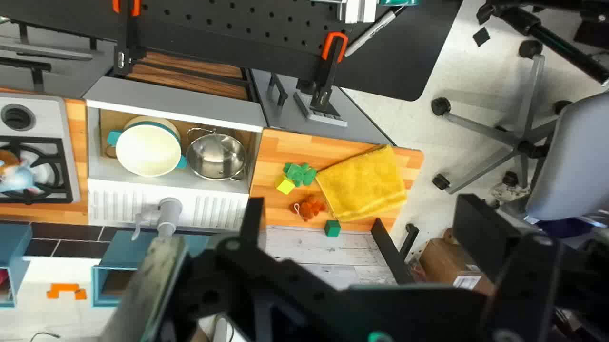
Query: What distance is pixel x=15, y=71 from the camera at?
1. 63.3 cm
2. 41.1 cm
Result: 1.
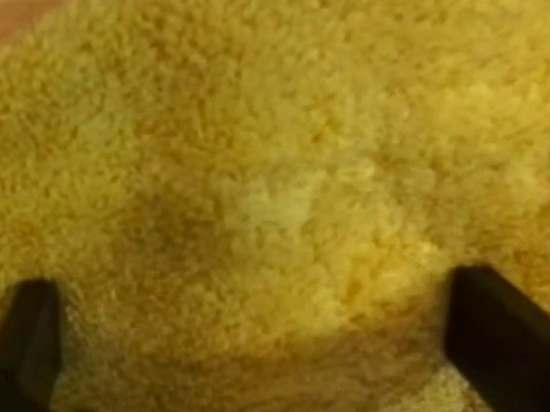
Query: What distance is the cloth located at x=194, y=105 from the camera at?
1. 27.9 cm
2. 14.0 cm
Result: 2.
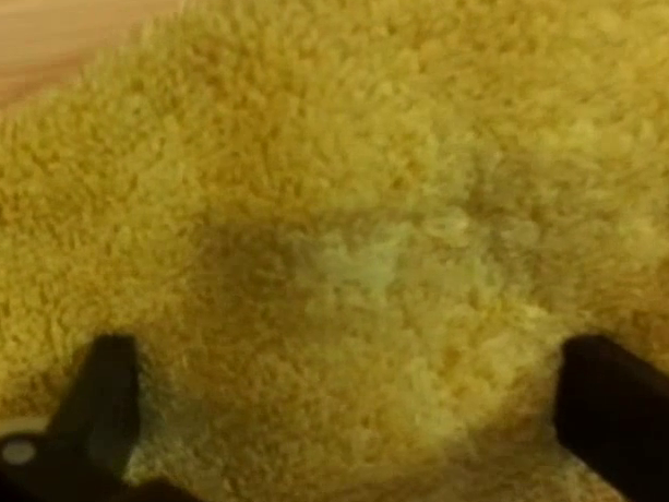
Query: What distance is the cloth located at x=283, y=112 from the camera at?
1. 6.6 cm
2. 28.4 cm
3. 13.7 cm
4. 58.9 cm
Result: 3.
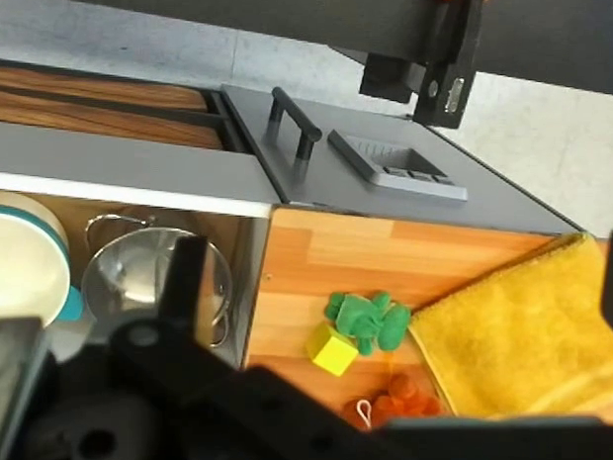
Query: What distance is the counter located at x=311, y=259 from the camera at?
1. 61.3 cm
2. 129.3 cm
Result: 1.
